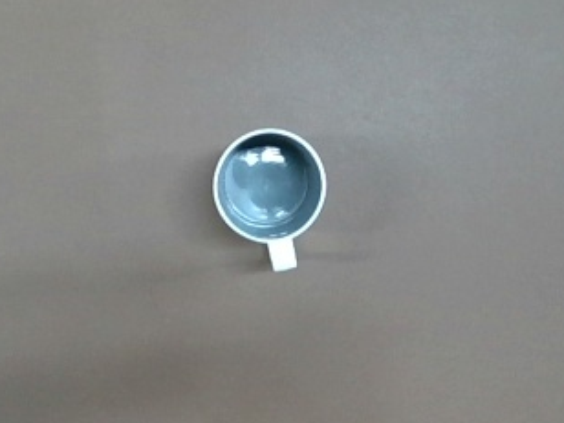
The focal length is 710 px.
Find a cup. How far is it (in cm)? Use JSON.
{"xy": [270, 176], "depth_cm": 59.7}
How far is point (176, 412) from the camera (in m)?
0.64
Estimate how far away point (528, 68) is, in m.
0.59
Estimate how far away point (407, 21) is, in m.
0.59
